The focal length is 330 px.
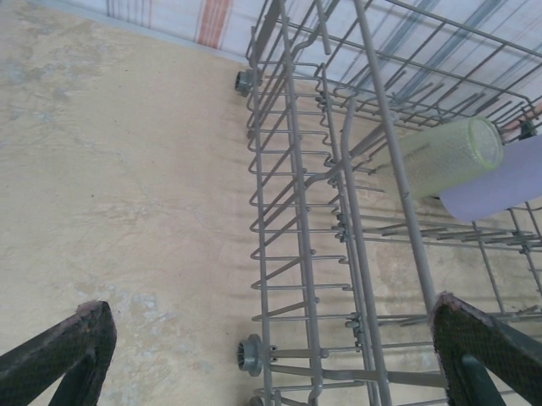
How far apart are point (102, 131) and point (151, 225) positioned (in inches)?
4.83

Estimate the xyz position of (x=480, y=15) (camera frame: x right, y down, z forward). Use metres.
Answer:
(0.300, -0.261, 0.460)

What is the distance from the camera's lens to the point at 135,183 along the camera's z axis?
1.158 ft

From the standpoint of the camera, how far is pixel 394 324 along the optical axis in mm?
386

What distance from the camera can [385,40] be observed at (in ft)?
1.62

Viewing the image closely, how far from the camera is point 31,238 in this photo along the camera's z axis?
29.7 centimetres

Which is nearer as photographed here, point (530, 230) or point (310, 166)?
point (310, 166)

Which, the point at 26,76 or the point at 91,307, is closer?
the point at 91,307

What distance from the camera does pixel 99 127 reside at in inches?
14.39

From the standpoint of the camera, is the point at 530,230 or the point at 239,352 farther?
the point at 530,230

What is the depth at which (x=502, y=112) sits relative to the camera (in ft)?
1.99

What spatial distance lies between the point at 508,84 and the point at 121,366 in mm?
704

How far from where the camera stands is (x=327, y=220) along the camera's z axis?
1.378 ft

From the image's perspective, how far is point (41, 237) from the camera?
30.0cm

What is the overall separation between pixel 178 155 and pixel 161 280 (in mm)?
146

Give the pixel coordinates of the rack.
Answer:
[292, 169]

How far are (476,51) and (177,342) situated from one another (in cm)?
58.6

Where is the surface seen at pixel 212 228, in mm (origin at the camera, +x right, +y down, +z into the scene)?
(-61, 31, 362)
